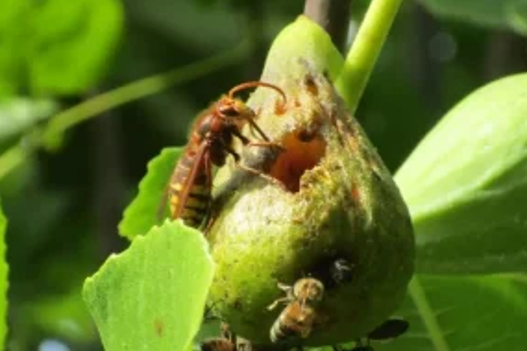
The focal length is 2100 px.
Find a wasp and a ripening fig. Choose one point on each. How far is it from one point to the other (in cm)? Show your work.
Wasp: pixel (211, 154), depth ≈ 38.6 cm
Ripening fig: pixel (307, 207), depth ≈ 36.1 cm
Gap across the image ≈ 2.0 cm
Depth gap = 38.6 - 36.1 = 2.5 cm
Straight-line distance = √(gap across the image² + depth gap²) = √(2.0² + 2.5²) = 3.2 cm
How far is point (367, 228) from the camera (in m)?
0.361
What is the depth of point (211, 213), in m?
0.375
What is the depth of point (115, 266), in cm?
36.8
